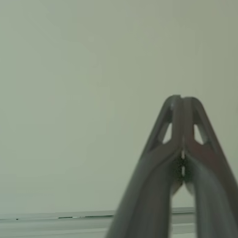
Operator: For this image, determine the depth of the panel rails at (25, 222). Tell me briefly.
Robot: Around 43.3 inches.
Operator: depth check: the spot at pixel (220, 96) beyond the spot at pixel (188, 230)? Write 1 for yes and 0 for no.
Robot: 0
Operator: What is the depth value of the spot at pixel (113, 104)? Tell me briefly.
Robot: 33.8 inches.
Operator: The spot at pixel (210, 55) and the spot at pixel (65, 148): which one is nearer to the camera? Tell me briefly.
Robot: The spot at pixel (210, 55), by the look of it.
Operator: Could you check if the spot at pixel (234, 156) is closer to the camera than 85 inches? Write 1 for yes and 0 for no.
Robot: 1
